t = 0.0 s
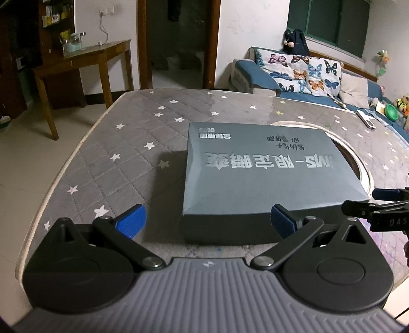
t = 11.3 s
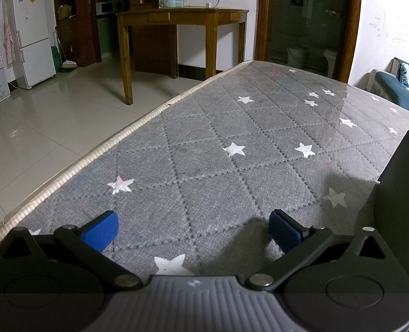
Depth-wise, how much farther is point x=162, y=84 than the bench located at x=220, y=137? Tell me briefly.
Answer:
75.9 inches.
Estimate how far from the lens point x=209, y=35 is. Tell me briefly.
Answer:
Close to 47.0 inches.
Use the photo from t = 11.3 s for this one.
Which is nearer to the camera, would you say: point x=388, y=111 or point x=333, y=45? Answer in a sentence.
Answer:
Point x=388, y=111 is closest.
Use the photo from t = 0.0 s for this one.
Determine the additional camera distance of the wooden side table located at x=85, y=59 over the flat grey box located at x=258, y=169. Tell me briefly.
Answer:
Something like 32.8 inches.
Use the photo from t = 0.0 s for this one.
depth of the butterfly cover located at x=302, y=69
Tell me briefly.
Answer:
Roughly 67.0 inches from the viewpoint.
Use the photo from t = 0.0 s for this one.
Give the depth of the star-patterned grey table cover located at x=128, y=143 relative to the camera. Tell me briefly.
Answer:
Maybe 15.4 inches.
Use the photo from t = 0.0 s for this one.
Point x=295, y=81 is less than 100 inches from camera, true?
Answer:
yes
